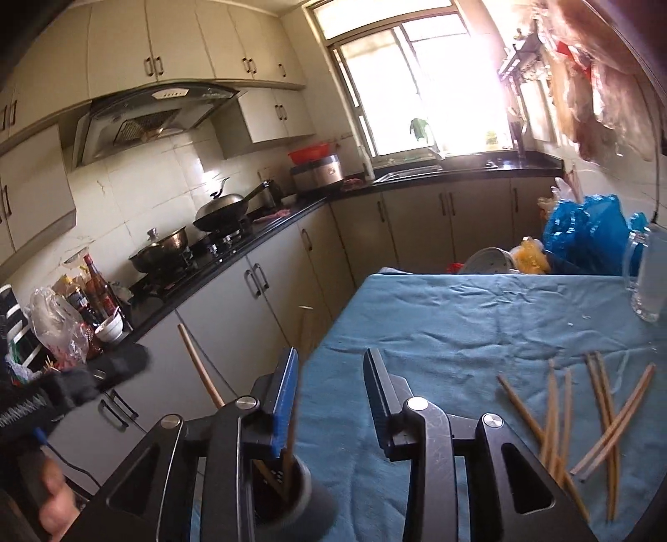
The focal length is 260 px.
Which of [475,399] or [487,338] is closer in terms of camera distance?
[475,399]

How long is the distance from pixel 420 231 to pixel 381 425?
1.464 metres

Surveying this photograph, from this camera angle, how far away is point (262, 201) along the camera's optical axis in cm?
177.4

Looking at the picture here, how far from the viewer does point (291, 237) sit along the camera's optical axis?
4.195ft

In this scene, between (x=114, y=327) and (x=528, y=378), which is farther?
(x=114, y=327)

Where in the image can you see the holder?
(284, 487)

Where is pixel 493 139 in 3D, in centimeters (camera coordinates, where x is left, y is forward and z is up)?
(-114.8, 127.3, 103.1)

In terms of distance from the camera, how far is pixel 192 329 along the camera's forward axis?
82.4 centimetres

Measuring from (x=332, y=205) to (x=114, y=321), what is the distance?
1.359 metres

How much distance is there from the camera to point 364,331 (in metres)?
0.425

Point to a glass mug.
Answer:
(650, 279)

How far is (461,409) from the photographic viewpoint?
244 mm

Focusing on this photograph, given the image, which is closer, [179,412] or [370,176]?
[179,412]

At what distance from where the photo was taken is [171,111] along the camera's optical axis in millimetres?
836

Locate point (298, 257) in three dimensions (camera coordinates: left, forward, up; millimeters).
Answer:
(154, 1329, 163)

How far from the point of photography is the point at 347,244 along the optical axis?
169.4 cm

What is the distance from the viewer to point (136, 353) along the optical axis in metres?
0.124

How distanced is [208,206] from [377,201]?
93.3 cm

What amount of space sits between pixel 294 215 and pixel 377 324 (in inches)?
39.66
